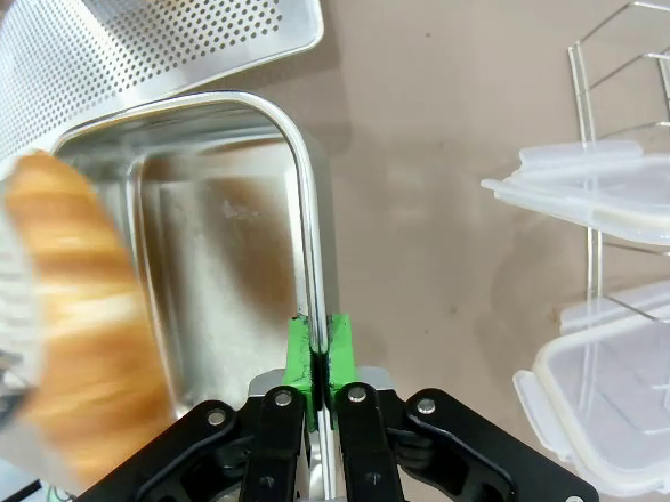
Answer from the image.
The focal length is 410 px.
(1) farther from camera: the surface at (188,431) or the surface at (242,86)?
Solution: The surface at (242,86)
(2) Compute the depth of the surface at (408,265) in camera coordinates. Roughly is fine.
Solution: 31 centimeters
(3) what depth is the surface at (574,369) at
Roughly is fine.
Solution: 28 centimeters
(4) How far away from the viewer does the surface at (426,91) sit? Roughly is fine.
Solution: 29 centimeters
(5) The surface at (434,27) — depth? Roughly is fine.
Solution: 28 centimeters
